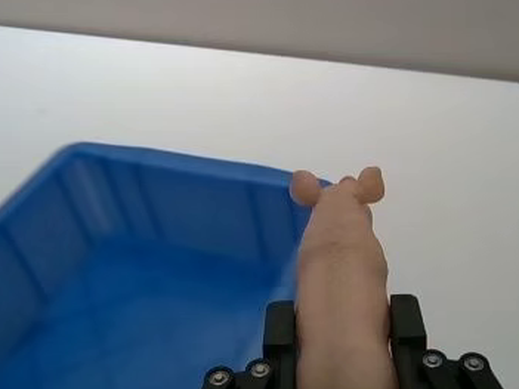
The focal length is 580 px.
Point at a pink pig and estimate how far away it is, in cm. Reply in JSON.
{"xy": [346, 379], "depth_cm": 14.6}
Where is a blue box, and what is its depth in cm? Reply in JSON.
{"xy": [67, 335], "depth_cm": 32.9}
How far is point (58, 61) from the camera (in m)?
0.59
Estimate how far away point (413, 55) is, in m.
0.53
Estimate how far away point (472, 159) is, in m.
0.43
